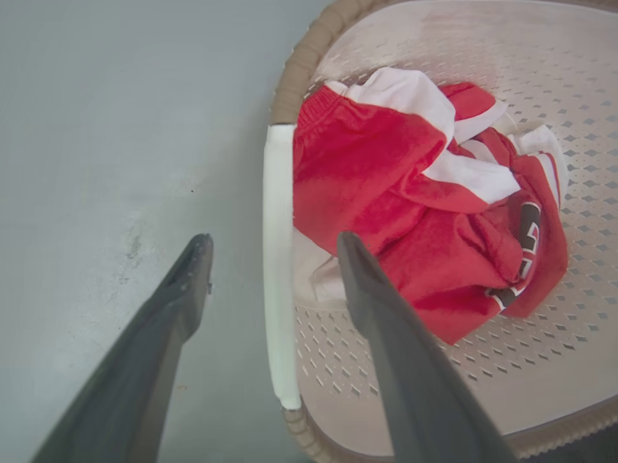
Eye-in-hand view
**How far does the point at (312, 359) lie from the point of view of this shot? Report lengths in mm.**
220 millimeters

**Determine the distance from the point at (13, 141) to the point at (401, 92). Report lengths in mm.**
321 millimeters

**From this vantage point, how far off is the point at (492, 312)? Report lengths in mm.**
249 millimeters

**Where along the depth axis is the point at (13, 141), counting from the camera? Report lengths in mm.**
244 millimeters

**How far from the camera would you say the point at (40, 34) is? Report lengths in mm.**
231 millimeters

**Distance of the point at (401, 92) from camera < 400 millimeters?**
yes

